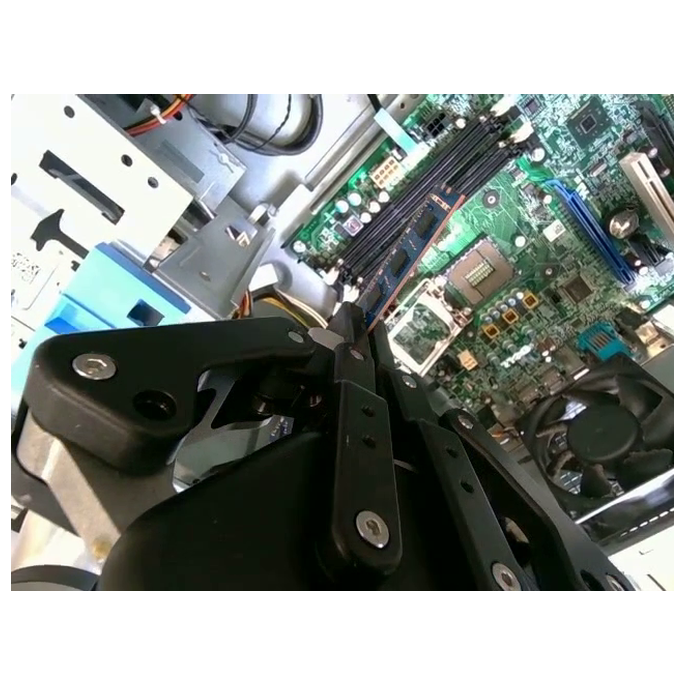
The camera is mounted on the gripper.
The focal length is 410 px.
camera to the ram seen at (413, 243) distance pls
It's about 15.2 centimetres away.

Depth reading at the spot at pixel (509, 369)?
Around 35.4 centimetres.

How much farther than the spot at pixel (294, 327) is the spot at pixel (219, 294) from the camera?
7.0 centimetres farther.

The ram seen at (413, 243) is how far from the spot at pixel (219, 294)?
~8.9 centimetres

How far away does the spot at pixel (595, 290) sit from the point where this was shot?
32.0 centimetres, roughly.

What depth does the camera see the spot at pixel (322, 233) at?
Roughly 29.5 centimetres from the viewpoint.

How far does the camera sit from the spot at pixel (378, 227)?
Its depth is about 28.7 centimetres.

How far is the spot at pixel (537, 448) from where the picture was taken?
It's 29.1 centimetres away.

